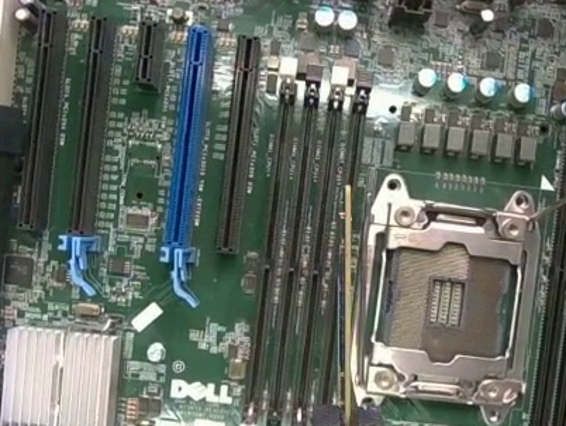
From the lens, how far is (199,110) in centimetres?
23.4

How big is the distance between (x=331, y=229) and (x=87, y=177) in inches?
4.06

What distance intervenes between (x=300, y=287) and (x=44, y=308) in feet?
0.361

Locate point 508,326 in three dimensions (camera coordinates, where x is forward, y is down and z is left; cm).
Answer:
(23.0, 4.9, -9.8)

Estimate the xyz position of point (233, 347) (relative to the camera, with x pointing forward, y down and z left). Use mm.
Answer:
(237, 58, 21)

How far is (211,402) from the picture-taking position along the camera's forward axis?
0.236 meters

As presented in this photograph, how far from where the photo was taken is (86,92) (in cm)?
23.5

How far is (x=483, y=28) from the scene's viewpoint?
23.6 centimetres

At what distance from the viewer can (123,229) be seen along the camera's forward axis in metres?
0.241

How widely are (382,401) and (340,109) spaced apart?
12.6cm

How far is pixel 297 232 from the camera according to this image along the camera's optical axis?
0.236 m

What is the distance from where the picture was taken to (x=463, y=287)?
0.232 meters

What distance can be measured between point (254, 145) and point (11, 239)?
0.362 ft

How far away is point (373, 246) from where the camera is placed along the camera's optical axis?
235 millimetres
